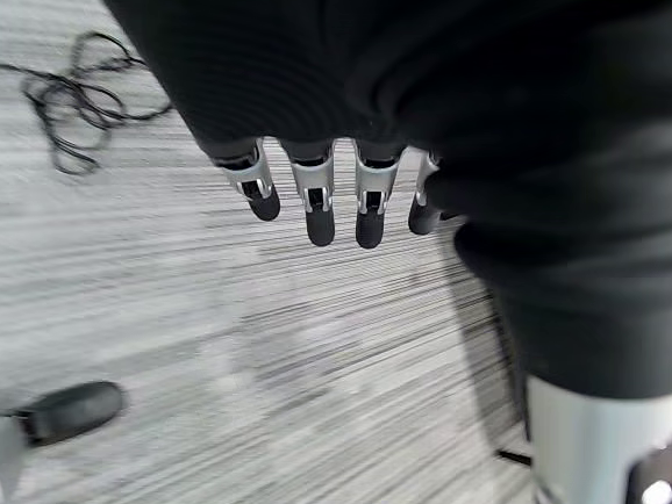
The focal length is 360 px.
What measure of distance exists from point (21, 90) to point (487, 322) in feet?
3.678

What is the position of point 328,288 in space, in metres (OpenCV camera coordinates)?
(-0.015, 0.076, 0.740)

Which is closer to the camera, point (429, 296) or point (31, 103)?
point (31, 103)

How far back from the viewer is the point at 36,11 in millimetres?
565

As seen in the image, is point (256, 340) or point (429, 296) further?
point (429, 296)

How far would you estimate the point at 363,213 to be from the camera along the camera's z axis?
0.181 meters

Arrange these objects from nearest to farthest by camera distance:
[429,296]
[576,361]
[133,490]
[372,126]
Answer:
[576,361], [372,126], [133,490], [429,296]

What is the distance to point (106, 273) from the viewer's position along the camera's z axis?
547 mm

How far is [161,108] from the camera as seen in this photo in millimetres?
627

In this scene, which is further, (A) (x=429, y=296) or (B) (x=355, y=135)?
(A) (x=429, y=296)

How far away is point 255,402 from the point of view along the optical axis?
2.001 ft

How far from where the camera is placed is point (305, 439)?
652 millimetres

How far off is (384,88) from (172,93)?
45mm

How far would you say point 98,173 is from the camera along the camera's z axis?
0.563 metres

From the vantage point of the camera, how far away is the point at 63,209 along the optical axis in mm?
537

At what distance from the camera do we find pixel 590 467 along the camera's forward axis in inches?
2.43

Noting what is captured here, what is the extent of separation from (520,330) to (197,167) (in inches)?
25.66

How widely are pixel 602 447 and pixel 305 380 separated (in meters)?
0.655

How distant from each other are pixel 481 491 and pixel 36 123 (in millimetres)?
1243

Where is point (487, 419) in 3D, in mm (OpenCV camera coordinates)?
(439, 487, 999)

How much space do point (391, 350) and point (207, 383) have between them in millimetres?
410

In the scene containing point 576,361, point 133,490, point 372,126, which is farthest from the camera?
point 133,490

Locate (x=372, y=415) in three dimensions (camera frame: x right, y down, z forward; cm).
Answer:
(7.9, 35.4, 75.6)
